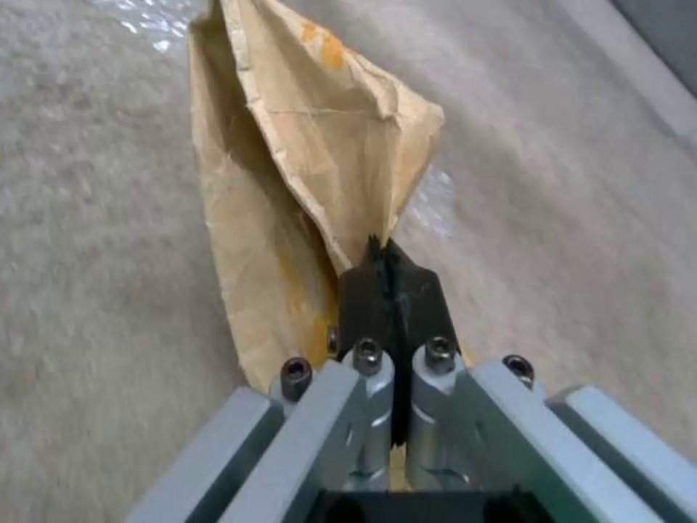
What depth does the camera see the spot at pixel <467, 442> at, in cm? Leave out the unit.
8.4

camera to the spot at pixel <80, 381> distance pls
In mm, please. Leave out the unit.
150

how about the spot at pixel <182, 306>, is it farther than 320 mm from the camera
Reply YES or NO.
NO

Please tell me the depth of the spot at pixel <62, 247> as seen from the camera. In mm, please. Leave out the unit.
161

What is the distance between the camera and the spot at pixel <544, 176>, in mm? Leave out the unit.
343

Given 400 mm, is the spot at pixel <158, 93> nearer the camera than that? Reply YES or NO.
YES

